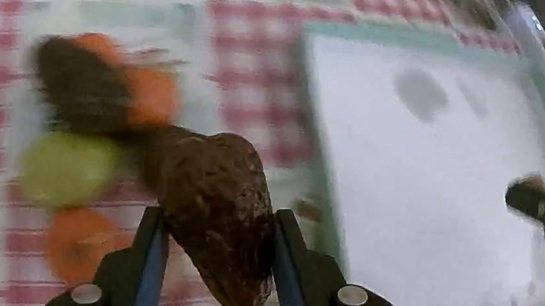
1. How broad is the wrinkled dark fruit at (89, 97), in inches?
1.3 in
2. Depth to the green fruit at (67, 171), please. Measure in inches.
6.7 in
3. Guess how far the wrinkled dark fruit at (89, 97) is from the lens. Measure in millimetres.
168 mm
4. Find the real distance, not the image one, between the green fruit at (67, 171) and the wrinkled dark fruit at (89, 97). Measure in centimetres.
3.4 cm
